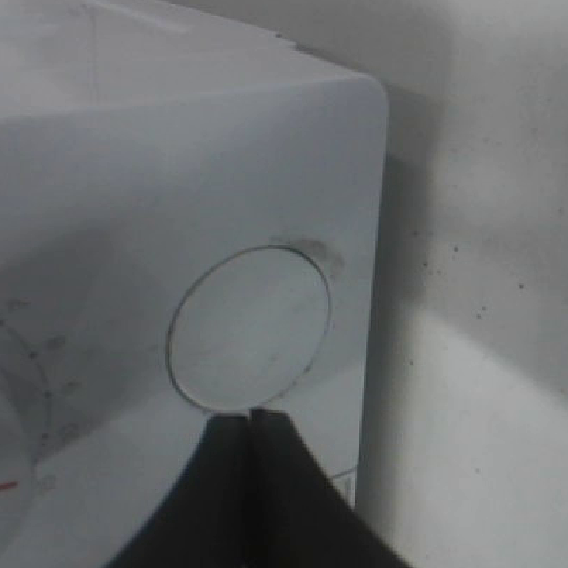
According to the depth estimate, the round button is 5.3 inches from the camera.
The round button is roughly 1.4 inches across.
